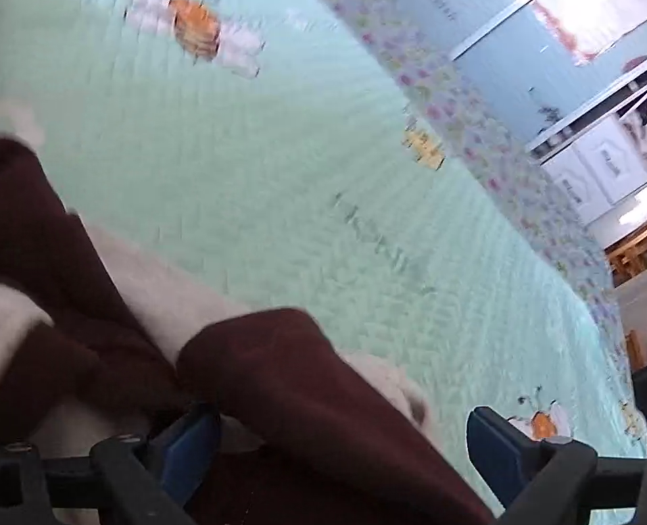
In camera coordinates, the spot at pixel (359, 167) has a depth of 50 centimeters.
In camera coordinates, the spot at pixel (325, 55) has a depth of 62 centimeters.
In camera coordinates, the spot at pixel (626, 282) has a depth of 282 centimeters.
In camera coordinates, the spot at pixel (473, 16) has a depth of 197 centimeters.
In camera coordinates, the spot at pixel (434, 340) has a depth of 42 centimeters.
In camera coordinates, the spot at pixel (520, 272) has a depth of 69 centimeters.
